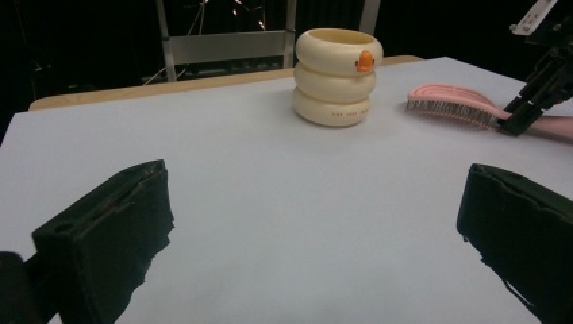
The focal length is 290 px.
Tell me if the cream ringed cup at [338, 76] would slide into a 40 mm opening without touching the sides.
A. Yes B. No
B
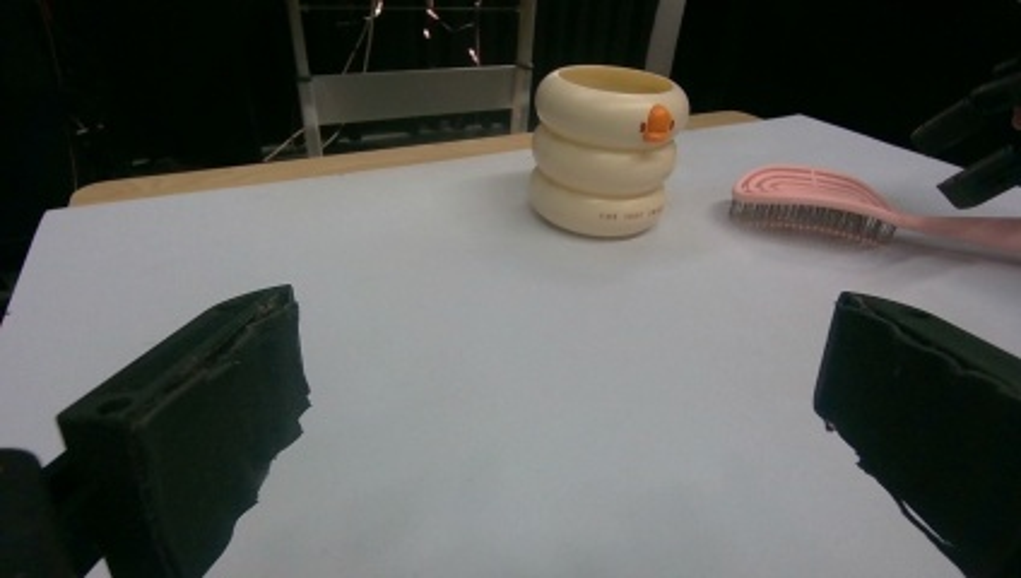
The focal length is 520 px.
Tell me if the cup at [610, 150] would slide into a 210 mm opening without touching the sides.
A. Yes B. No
A
